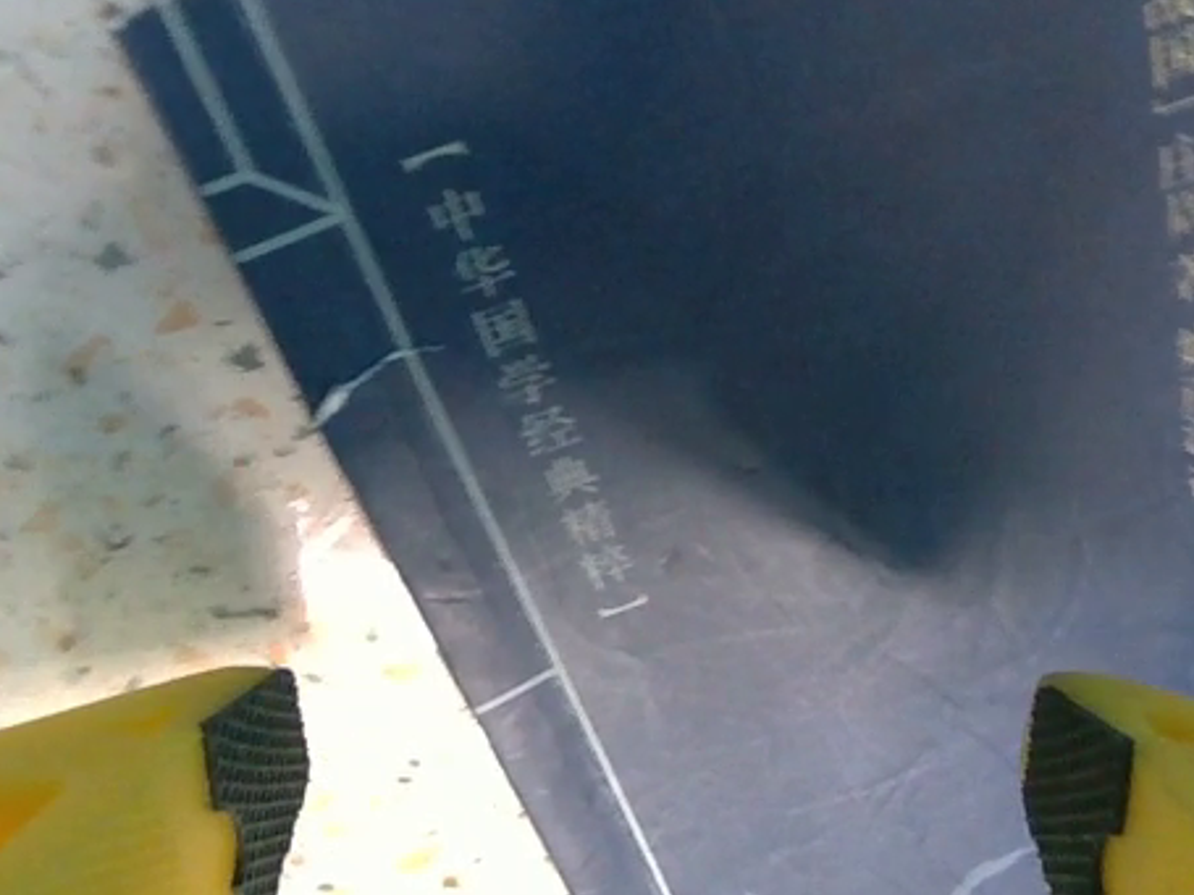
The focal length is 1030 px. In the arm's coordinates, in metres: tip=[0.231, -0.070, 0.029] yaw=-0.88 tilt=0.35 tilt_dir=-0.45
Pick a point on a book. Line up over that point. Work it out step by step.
Book: at (854, 376)
Spot straight below the gripper: (619, 648)
Offset right in the picture ≈ 0.022 m
Offset up in the picture ≈ 0.028 m
Picture right, in the arm's axes = (cos(yaw), sin(yaw)) = (cos(-0.88), sin(-0.88)) = (0.637, -0.771)
Picture up, in the arm's axes = (-sin(yaw), cos(yaw)) = (0.771, 0.637)
Move = offset right · picture right + offset up · picture up = 0.022 · (0.637, -0.771) + 0.028 · (0.771, 0.637) = (0.036, 0.001) m
New position = tip + move = (0.231, -0.070) + (0.036, 0.001) = (0.267, -0.069) m
Distance to move = √(0.036² + 0.001²) = 0.036 m
Lined up already (within 0.02 m)? 0.036 ≥ 0.02, so no
